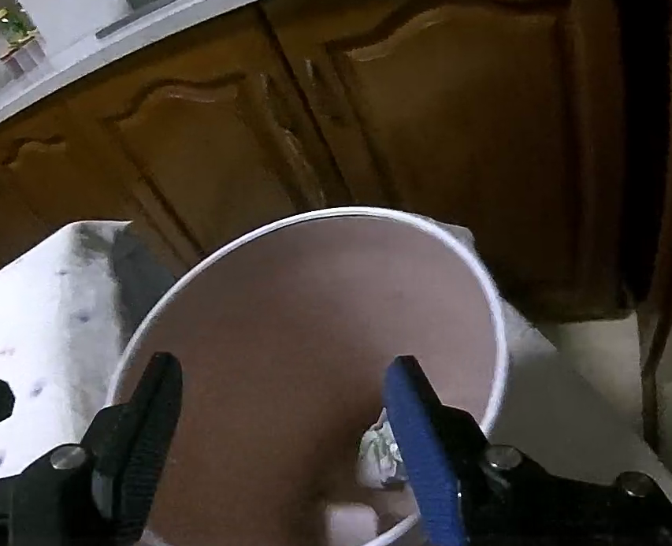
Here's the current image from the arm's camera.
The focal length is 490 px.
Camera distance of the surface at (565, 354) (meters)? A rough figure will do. 0.83 meters.
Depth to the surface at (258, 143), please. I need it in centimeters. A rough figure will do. 72 centimeters.
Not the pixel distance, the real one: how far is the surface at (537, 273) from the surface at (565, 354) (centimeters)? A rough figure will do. 18 centimeters.
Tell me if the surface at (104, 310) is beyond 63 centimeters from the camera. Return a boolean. False
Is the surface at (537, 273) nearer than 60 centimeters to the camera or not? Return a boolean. False
